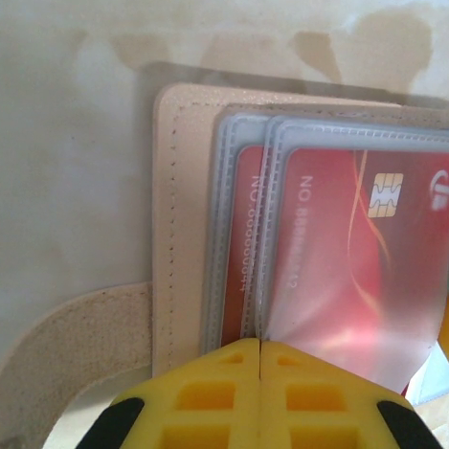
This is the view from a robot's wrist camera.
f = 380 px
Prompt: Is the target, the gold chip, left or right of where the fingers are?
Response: right

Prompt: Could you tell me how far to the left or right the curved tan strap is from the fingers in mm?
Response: 39 left

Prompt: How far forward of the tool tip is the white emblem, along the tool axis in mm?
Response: 25

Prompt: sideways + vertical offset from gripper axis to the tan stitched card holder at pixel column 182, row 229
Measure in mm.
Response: 16 left, 36 up

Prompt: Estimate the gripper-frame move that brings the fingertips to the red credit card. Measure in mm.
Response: 25 right, 25 up, 13 forward

